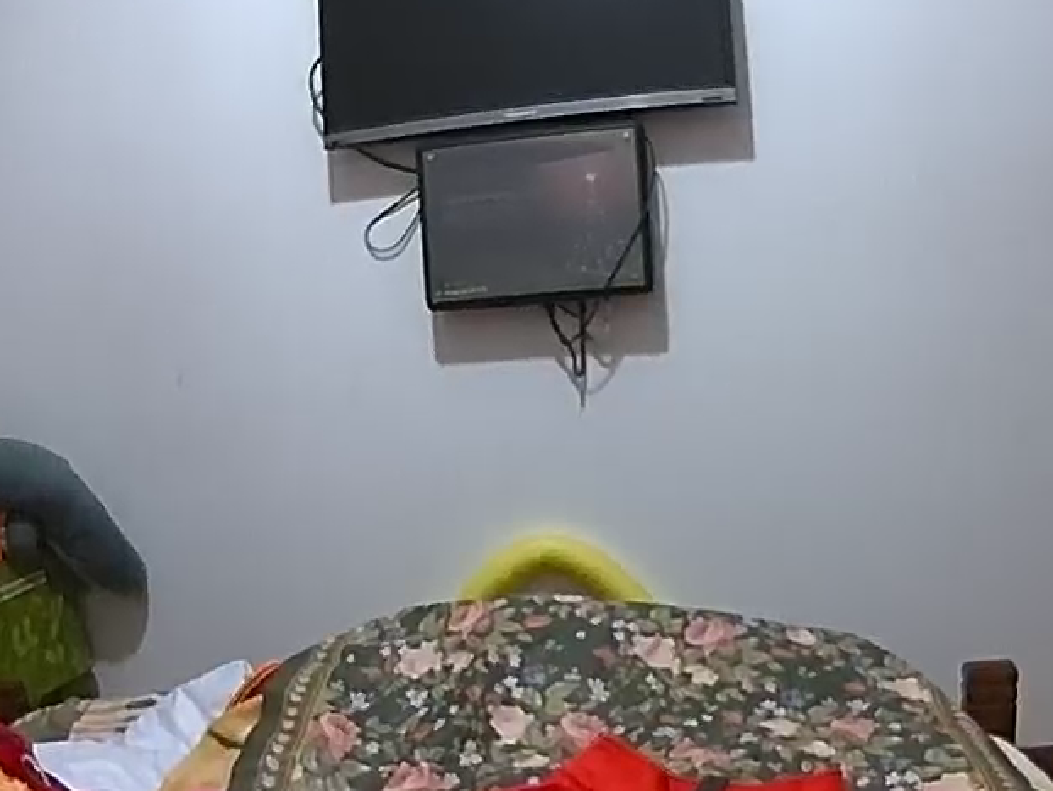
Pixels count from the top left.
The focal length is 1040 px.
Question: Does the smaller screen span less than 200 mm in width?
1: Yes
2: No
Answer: 2

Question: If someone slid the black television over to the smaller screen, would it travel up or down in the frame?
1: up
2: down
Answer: 2

